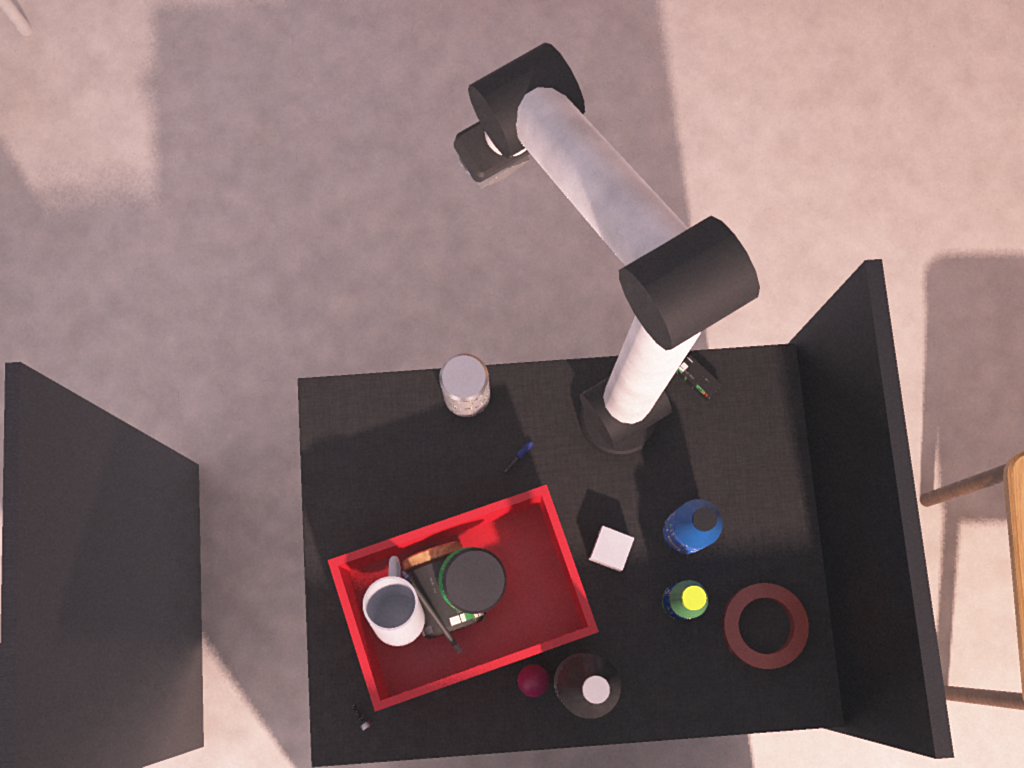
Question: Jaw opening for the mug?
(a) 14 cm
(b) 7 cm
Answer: (b) 7 cm

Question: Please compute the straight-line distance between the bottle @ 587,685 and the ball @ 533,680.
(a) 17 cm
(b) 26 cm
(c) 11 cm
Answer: (b) 26 cm

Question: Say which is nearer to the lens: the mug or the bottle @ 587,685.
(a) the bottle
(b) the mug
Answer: (a) the bottle

